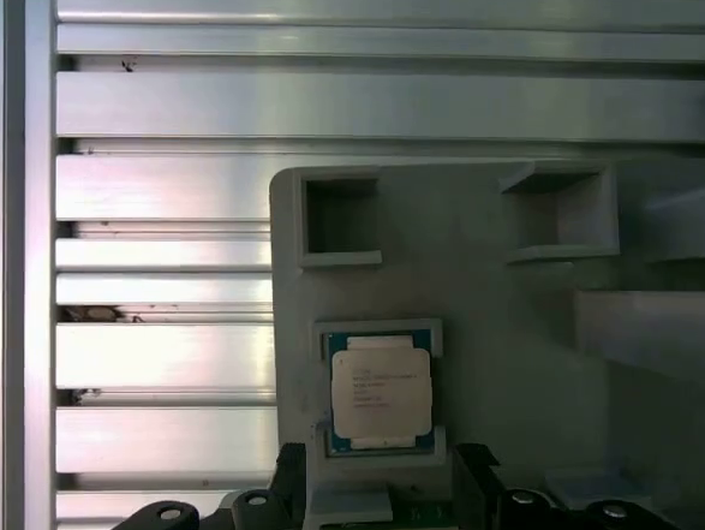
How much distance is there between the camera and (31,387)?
219 millimetres

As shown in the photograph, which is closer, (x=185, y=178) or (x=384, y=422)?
(x=384, y=422)

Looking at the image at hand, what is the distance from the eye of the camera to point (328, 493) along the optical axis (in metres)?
0.210

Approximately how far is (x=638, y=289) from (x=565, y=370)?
5.2cm

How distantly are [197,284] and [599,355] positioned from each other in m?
0.186

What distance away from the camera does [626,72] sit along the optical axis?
0.772ft

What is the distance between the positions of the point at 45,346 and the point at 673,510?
307 millimetres

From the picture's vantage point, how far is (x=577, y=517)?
0.105 m

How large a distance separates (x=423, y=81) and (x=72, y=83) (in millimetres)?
167

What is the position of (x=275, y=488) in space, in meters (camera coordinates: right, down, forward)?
(-0.019, 0.056, 0.116)

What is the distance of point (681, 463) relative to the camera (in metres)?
0.222

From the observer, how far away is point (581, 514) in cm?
10.4

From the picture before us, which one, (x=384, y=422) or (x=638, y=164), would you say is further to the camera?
(x=638, y=164)

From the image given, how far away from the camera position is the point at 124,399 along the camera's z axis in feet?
0.733

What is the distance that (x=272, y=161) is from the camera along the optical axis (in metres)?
0.226

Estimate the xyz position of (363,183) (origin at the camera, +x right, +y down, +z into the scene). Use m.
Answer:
(0.004, -0.033, 0.195)

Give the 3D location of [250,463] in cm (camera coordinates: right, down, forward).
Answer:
(-4.8, 9.4, 22.1)

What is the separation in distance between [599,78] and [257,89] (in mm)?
166

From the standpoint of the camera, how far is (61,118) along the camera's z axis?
0.737 feet

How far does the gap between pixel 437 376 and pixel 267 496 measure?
0.125 metres
